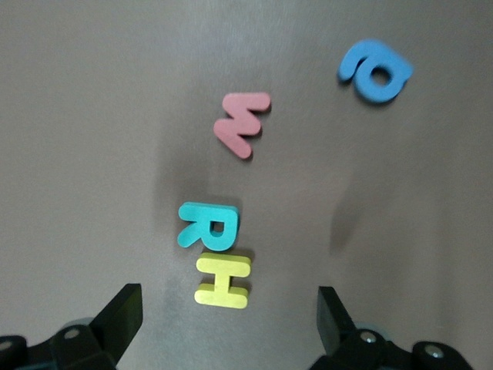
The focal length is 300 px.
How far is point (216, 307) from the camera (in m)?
0.185
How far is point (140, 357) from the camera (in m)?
0.195
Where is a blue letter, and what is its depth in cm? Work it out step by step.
Position in the image: (375, 70)
Edge pixels: (348, 51), (400, 91)
Size in pixels = √((400 − 348)² + (91 − 51)²) = 66 px
True size ≈ 3.3 cm
Depth = focal length × true size ÷ size in pixels = 300 × 3.3 ÷ 66 = 15.0 cm
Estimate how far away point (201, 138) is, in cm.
16.8
